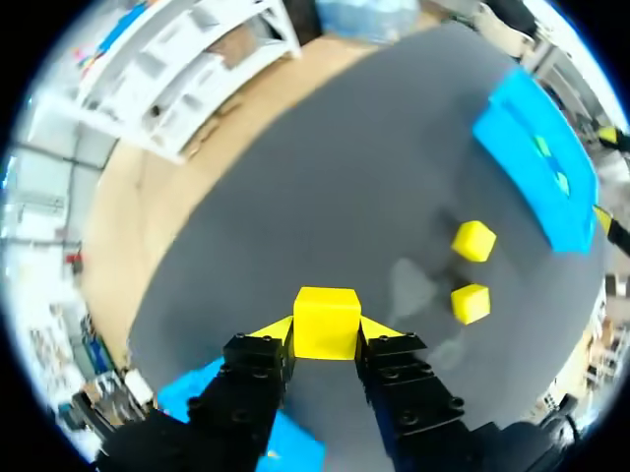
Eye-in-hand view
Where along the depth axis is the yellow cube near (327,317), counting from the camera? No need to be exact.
10 cm
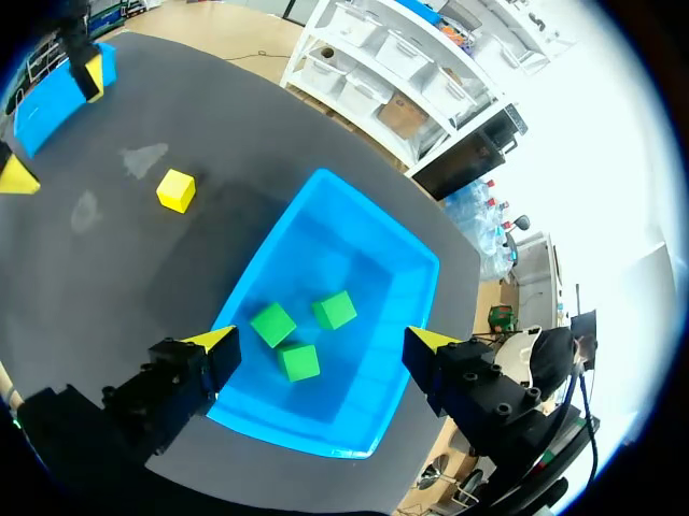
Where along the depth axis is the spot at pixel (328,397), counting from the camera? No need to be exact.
21 cm
